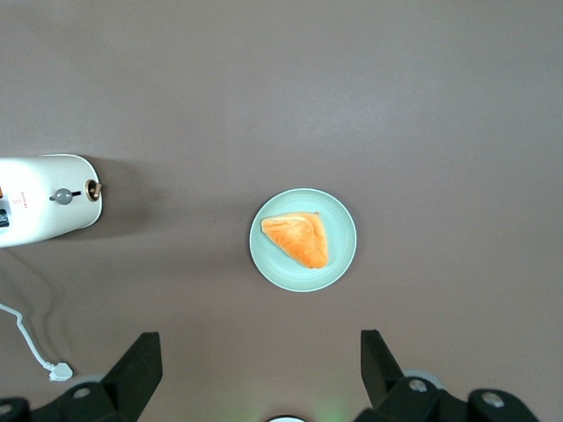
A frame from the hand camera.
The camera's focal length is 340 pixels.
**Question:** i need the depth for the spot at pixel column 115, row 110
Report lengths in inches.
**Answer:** 24.0 inches

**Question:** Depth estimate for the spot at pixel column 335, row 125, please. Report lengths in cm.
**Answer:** 62.1 centimetres

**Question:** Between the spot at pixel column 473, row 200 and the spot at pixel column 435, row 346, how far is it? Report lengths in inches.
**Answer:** 12.2 inches

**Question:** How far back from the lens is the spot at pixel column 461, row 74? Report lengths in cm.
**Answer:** 60.9 centimetres

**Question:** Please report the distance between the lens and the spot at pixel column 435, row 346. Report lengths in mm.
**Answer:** 698 millimetres

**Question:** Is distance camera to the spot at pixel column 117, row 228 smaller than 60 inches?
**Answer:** yes

